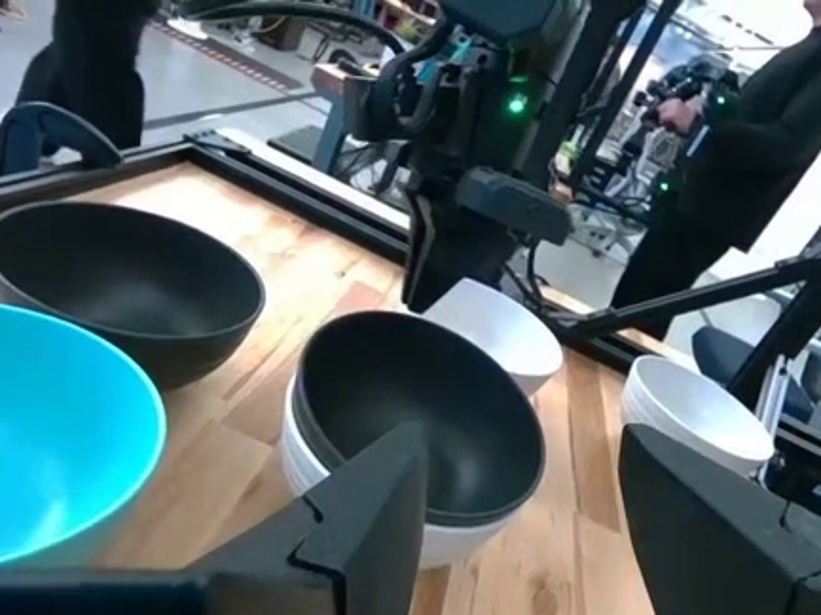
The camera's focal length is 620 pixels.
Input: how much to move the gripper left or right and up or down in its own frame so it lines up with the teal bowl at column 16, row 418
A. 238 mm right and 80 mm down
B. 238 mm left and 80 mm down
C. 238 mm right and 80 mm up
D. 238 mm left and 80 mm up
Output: B
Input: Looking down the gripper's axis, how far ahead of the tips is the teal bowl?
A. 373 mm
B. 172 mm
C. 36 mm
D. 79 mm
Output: B
